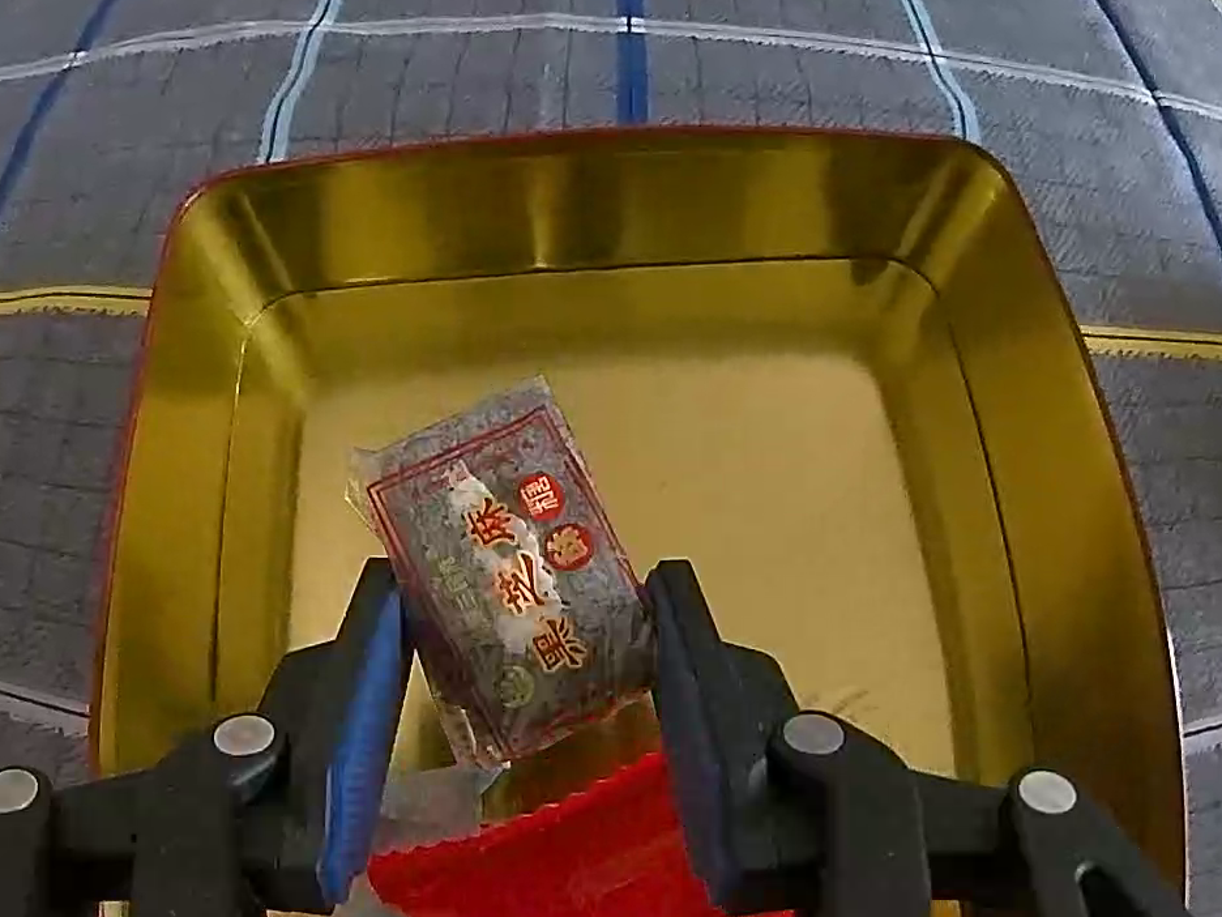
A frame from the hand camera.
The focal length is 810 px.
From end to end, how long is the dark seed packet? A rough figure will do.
49 millimetres

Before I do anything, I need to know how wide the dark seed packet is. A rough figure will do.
32 millimetres

